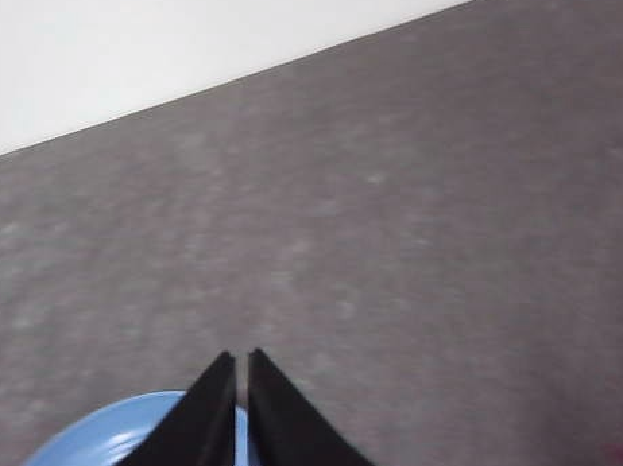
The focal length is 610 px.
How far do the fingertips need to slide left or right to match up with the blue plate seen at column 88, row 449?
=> Around 9.3 cm left.
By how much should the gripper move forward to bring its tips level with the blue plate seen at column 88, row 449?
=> Roughly 19.6 cm ahead of the tips.
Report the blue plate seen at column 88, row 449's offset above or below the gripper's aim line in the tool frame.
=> You need 19.2 cm down.
